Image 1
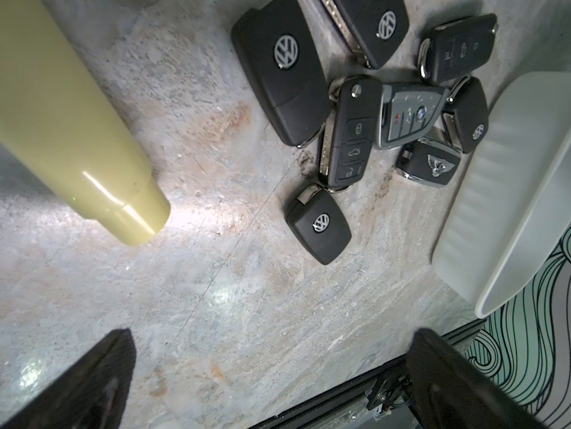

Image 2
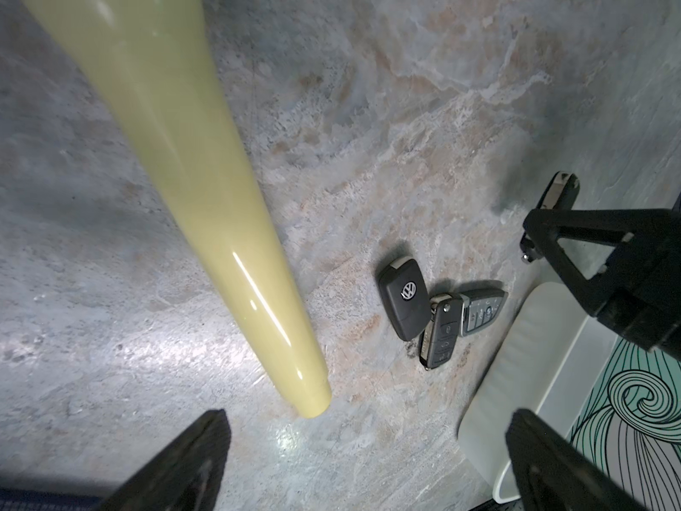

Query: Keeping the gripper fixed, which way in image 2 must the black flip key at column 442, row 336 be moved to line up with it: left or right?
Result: left
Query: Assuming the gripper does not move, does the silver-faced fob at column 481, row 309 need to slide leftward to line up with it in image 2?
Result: Yes
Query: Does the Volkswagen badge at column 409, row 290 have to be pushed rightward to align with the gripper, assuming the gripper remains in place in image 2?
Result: No
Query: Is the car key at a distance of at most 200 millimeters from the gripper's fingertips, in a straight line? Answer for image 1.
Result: Yes
